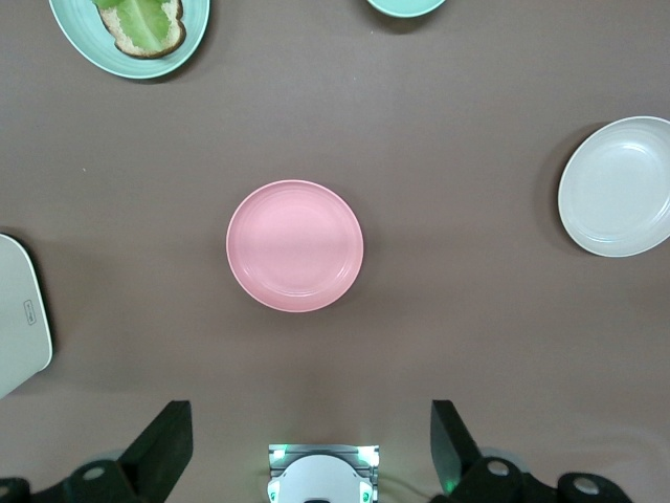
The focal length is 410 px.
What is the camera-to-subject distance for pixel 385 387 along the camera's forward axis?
0.68 m

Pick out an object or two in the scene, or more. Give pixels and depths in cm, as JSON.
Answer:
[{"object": "pink plate", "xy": [294, 246], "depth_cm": 60.7}]

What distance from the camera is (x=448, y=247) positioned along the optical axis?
2.000 feet

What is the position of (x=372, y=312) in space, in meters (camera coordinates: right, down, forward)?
(0.053, 0.089, 0.639)

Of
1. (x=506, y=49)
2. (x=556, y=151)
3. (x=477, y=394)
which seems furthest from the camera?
(x=477, y=394)

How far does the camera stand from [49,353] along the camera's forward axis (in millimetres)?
637

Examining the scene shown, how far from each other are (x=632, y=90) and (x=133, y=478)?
693 mm

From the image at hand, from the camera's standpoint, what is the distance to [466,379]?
0.67 m

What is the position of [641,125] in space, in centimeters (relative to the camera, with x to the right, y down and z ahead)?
(41.1, -17.8, 54.6)

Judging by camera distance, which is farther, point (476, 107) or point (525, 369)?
point (525, 369)

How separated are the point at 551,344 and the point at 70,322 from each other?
77.4cm

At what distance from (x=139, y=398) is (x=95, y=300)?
185mm

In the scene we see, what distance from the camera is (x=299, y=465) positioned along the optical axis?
0.70 m

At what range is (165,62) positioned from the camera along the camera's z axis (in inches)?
20.83

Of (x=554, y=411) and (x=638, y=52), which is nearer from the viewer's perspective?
(x=638, y=52)

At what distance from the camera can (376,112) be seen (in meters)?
0.56

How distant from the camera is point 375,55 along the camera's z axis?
536 millimetres

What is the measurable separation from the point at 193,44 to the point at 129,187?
21.8 centimetres
